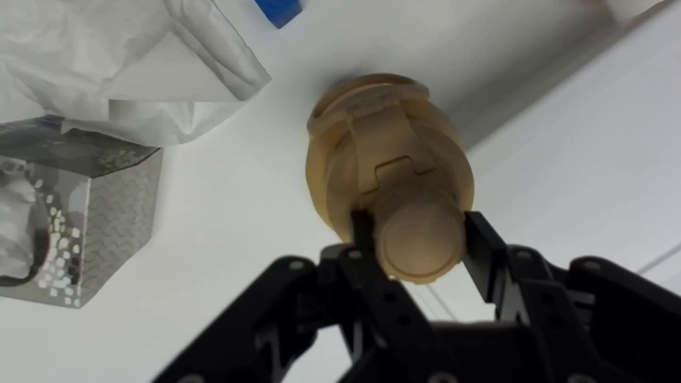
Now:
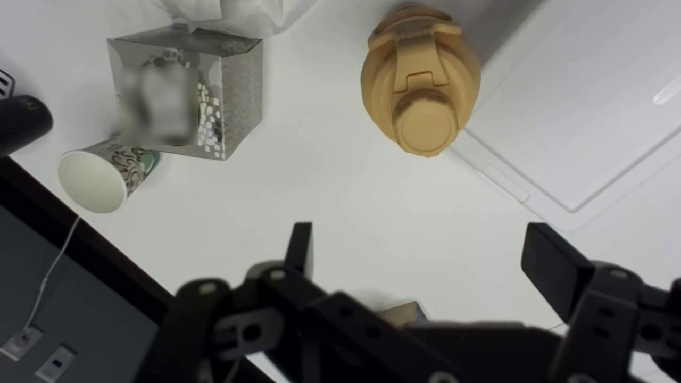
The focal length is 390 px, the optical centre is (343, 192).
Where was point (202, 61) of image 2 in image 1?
[62, 181]
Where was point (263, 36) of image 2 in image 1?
[164, 144]
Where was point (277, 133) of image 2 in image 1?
[170, 254]
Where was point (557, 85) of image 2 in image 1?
hidden
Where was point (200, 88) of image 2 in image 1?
[53, 214]
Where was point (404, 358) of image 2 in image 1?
on the gripper
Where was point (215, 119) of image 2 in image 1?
[71, 255]
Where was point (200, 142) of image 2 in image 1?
[43, 284]
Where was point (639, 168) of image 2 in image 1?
hidden
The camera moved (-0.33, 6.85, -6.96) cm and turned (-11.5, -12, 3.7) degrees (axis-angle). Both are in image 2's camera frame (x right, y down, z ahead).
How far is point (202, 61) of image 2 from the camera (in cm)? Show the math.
Same point in image 1: (62, 181)
Lens distortion: small
Corrected for the turn = (62, 181) rotated by (11.5, 12, -3.7) degrees = (165, 121)
Shift in y = 121 - 61 = 60 px
Pixels from centre = 121 - 192 = -71 px
Depth = (focal length * move down - pixels from centre * move ahead) / shift = (390 * 6.85 - (-71) * (-6.96)) / 60 = (2671.5 - 494.16) / 60 = 2177.34 / 60 = 36.3 cm
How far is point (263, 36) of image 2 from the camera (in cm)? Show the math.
Same point in image 1: (164, 144)
Lens distortion: small
Corrected for the turn = (164, 144) rotated by (11.5, 12, -3.7) degrees = (245, 77)
Shift in y = 77 - 36 = 41 px
Pixels from centre = 77 - 192 = -115 px
Depth = (focal length * move down - pixels from centre * move ahead) / shift = (390 * 6.85 - (-115) * (-6.96)) / 41 = (2671.5 - 800.4) / 41 = 1871.1 / 41 = 45.6 cm
